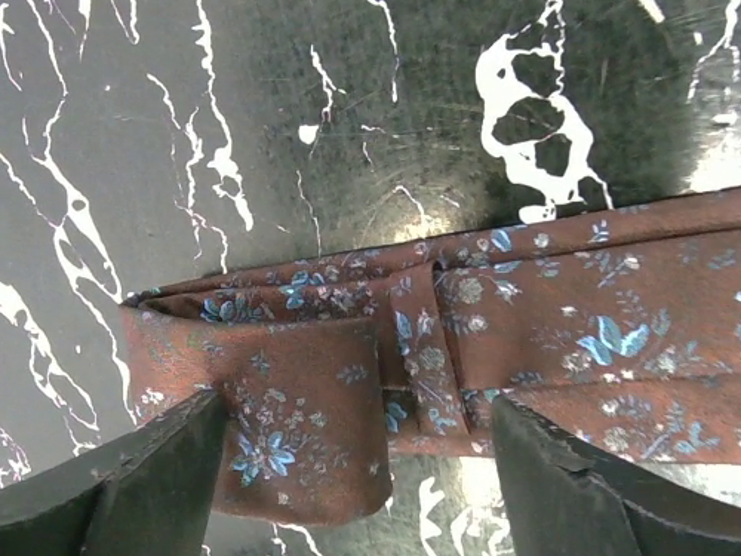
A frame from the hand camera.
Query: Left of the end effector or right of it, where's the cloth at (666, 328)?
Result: right
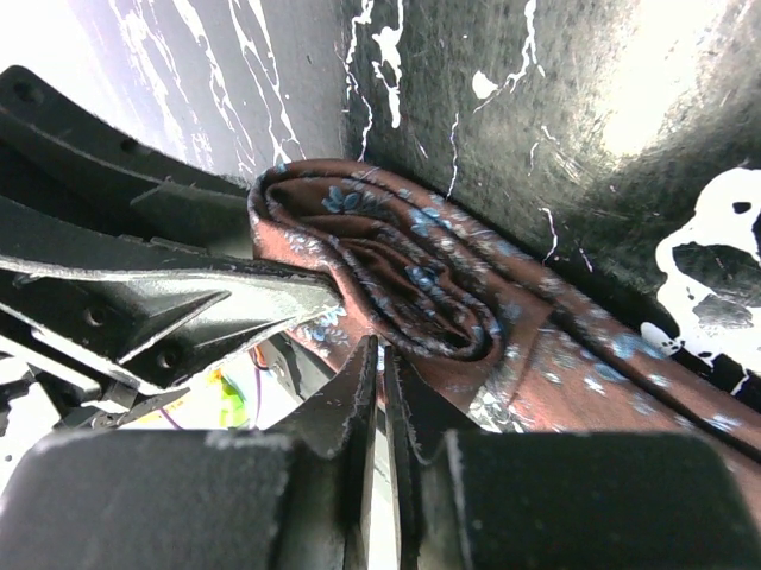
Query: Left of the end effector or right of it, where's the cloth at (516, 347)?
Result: right
